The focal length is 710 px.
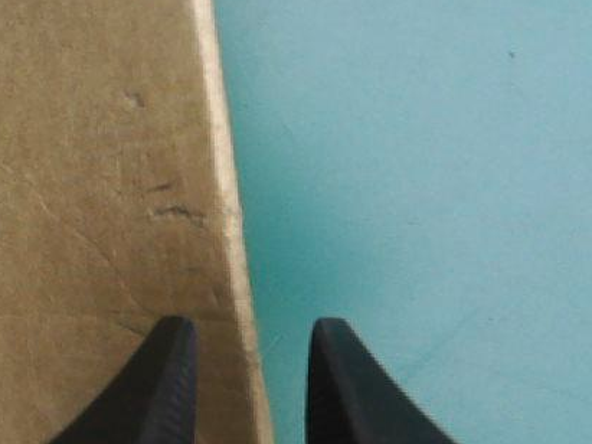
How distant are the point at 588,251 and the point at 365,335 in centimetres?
8.1

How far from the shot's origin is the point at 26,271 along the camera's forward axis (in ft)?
0.595

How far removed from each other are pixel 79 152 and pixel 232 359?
0.193 ft

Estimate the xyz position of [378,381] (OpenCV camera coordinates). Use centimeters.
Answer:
(1.1, 2.1, 9.9)

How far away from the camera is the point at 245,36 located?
0.796ft

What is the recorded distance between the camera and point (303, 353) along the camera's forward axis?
0.251m

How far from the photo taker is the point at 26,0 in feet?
0.518

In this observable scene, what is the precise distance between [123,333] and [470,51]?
0.519 feet

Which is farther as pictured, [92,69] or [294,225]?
[294,225]

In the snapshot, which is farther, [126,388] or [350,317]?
[350,317]

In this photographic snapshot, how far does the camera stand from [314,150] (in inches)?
9.70

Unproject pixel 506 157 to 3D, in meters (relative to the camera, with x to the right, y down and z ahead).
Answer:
(0.072, -0.022, 0.250)

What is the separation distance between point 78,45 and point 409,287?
0.147 m

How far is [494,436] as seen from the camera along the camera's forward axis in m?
0.256

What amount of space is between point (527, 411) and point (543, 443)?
0.039 ft

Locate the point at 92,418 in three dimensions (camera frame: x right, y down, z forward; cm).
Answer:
(-2.4, 2.4, 8.6)

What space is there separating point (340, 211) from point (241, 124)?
46 millimetres

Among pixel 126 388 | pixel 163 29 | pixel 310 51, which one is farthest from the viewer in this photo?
pixel 310 51

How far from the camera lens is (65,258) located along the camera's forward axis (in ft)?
0.544

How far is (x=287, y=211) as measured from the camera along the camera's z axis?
247 millimetres

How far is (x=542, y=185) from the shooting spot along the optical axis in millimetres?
251

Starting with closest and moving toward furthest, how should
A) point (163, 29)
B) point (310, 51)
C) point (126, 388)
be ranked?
point (126, 388), point (163, 29), point (310, 51)

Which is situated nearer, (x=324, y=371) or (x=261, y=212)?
(x=324, y=371)
